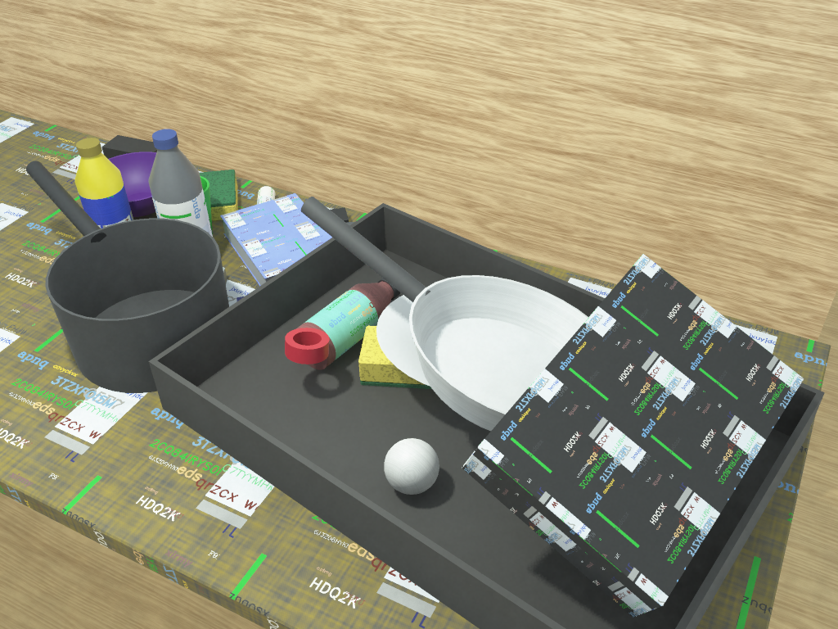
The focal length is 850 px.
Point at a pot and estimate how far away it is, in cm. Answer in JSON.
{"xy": [129, 287], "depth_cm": 112.4}
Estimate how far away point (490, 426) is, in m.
0.82
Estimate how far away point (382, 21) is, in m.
1.49
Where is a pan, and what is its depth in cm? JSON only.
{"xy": [470, 328], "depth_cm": 95.5}
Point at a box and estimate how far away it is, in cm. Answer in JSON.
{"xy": [637, 436], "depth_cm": 74.0}
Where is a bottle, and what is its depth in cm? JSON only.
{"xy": [351, 317], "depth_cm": 101.7}
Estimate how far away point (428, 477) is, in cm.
84.9
